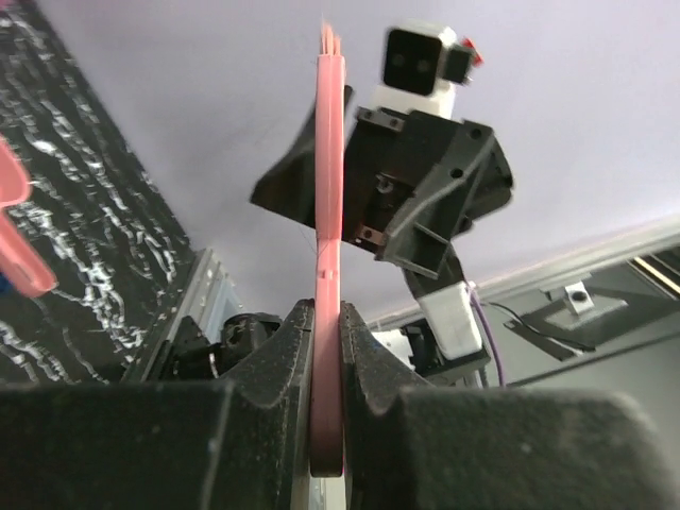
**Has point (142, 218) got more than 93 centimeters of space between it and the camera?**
No

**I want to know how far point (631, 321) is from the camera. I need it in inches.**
26.6 inches

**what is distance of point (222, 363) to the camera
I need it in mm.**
510 millimeters

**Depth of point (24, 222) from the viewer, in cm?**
39.7 centimeters

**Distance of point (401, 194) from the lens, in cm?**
28.9 centimeters

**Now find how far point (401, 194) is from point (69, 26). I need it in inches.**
22.5 inches

